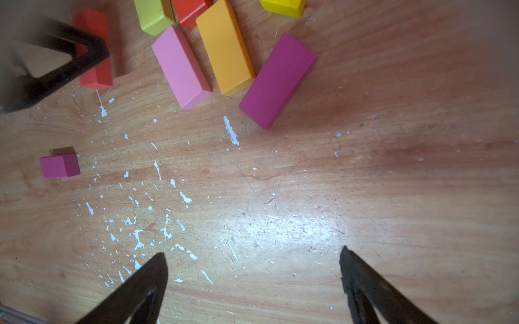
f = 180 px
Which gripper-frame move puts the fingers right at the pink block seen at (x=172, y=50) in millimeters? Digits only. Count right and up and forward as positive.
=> -74, +96, +121
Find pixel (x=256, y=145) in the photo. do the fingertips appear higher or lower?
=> lower
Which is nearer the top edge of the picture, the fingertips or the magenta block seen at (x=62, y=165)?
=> the magenta block seen at (x=62, y=165)
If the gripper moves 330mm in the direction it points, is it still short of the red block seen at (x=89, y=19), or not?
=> nope
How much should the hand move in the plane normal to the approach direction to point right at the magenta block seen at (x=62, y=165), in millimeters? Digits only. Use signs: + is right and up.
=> -266, -32
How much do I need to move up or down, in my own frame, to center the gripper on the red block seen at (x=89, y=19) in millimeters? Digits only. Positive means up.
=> +123
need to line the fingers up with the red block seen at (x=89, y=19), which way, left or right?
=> left
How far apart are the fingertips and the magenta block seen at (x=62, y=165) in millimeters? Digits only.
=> 309
